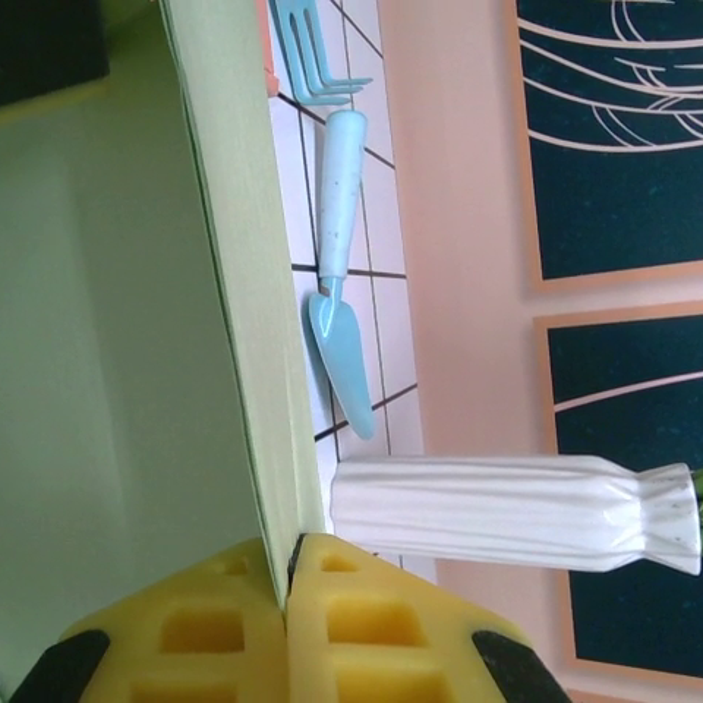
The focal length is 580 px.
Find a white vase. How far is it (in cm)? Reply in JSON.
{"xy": [577, 513], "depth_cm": 28.1}
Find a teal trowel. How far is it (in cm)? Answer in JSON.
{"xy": [334, 322], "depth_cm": 35.7}
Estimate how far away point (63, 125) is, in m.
0.120
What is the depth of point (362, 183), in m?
0.443
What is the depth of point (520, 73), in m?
0.506
